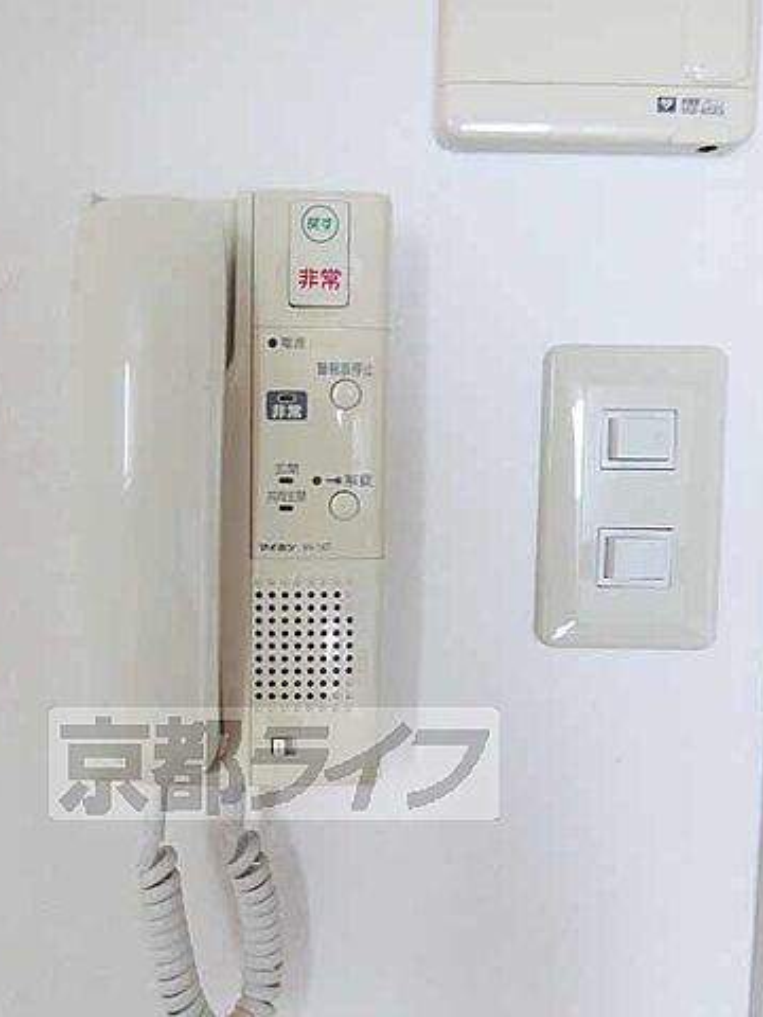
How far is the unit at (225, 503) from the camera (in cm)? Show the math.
Edge pixels: (229, 199), (217, 815)
Actual size ≈ 21.6 cm
Apparent size = √((229 - 217)² + (815 - 199)²) = 616 px
Focal length ≈ 730 px
Depth = focal length · actual size / apparent size = 730 · 21.6 / 616 = 25.6 cm
